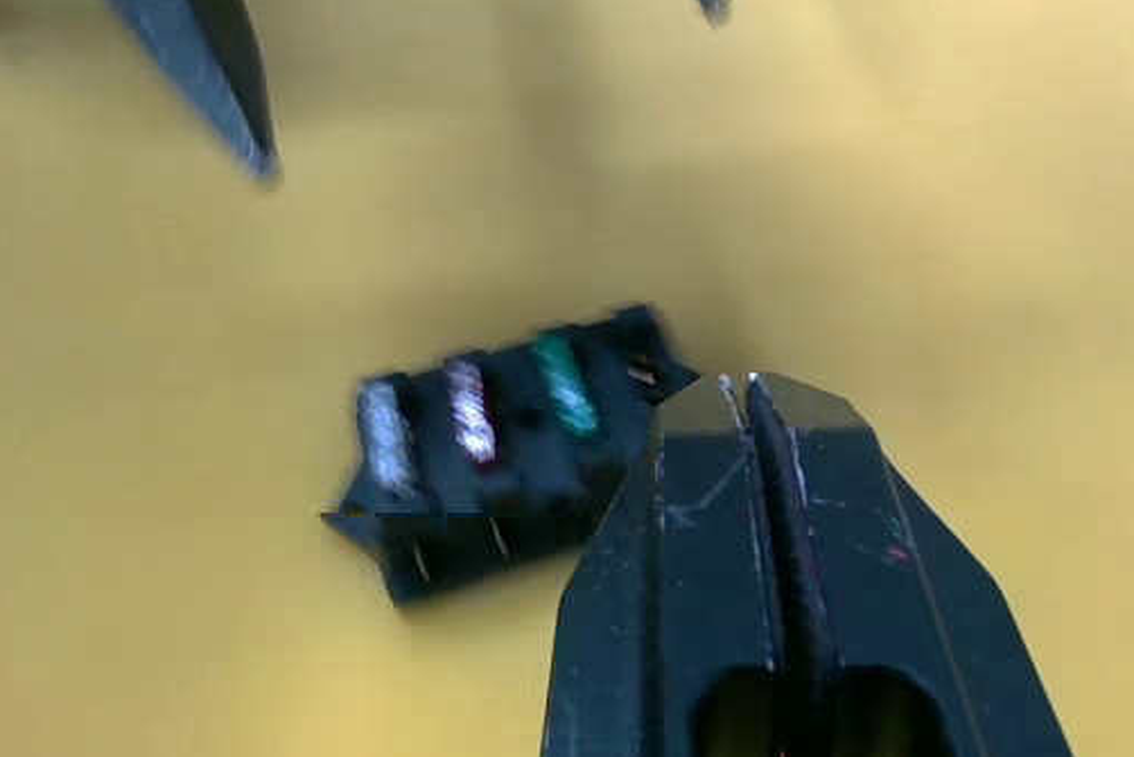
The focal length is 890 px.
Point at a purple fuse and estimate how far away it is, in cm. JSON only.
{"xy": [475, 437], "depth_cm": 15.6}
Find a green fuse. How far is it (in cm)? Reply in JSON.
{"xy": [556, 360], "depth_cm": 16.4}
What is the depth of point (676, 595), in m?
0.062
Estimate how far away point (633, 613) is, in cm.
6.3
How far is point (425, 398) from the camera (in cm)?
16.2
